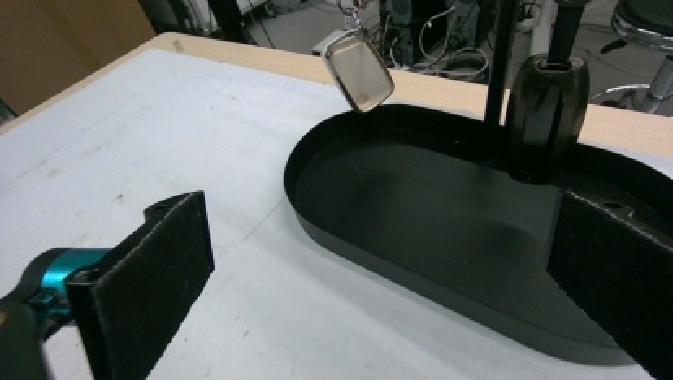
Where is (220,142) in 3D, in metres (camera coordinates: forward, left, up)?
(0.395, 0.130, 0.054)

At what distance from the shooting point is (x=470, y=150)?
0.32 meters

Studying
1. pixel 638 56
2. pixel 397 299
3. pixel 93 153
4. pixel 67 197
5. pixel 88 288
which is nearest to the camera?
pixel 88 288

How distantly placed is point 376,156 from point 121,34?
190.6 centimetres

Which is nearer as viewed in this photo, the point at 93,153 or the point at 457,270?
the point at 457,270

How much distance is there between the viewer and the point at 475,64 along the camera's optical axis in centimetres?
151.4

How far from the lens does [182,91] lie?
493mm

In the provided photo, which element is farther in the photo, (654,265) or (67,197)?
(67,197)

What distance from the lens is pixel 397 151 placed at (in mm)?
334

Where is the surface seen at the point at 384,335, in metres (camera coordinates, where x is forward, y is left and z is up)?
(0.226, -0.031, -0.093)

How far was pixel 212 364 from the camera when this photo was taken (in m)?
0.23

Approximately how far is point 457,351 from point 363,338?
0.06 m

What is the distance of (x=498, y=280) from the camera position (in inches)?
9.26

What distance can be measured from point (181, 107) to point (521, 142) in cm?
40.5

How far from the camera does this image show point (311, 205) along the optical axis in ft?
1.01

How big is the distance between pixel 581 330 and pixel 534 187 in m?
0.11

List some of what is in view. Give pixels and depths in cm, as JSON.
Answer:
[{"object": "dark key fob", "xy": [545, 104], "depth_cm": 21.9}, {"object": "small silver tag", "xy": [358, 72], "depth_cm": 27.6}]

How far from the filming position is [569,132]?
22.9 cm
